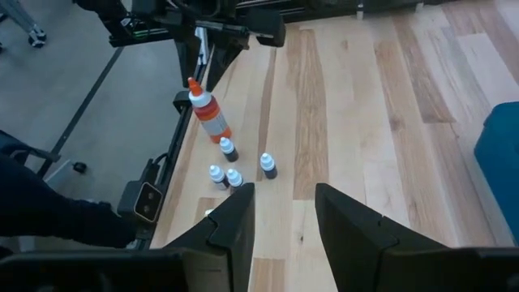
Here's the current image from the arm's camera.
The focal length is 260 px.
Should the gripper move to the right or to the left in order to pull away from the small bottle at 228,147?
right

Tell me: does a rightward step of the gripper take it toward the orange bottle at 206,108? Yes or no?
No

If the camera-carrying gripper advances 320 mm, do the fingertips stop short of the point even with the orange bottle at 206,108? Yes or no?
No

